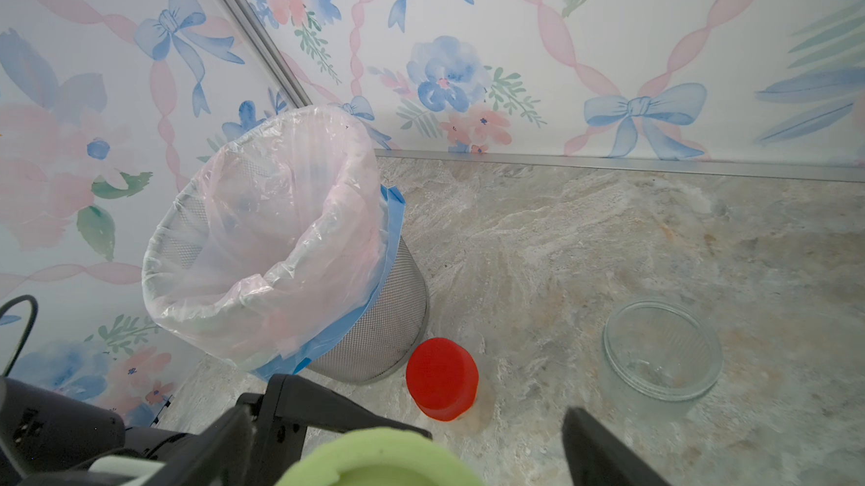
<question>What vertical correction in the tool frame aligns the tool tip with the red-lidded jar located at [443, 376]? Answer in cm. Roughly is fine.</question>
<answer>Down: 17 cm</answer>
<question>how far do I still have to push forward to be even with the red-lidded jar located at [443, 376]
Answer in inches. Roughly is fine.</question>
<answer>7 in</answer>
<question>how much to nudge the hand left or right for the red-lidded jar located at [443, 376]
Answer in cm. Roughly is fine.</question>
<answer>Right: 3 cm</answer>
